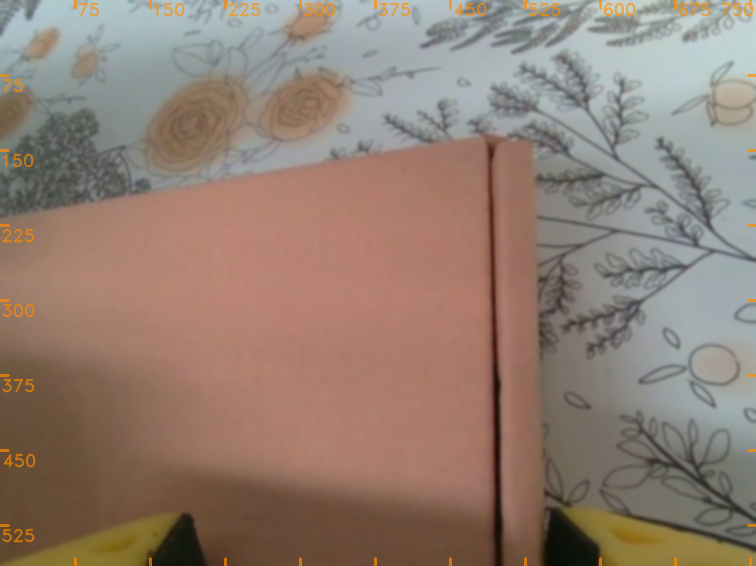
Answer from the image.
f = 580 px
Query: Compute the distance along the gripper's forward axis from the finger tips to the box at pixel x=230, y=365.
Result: Roughly 0.9 inches
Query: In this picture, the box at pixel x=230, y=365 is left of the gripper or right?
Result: Left
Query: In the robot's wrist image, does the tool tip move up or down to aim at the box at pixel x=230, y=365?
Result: Up
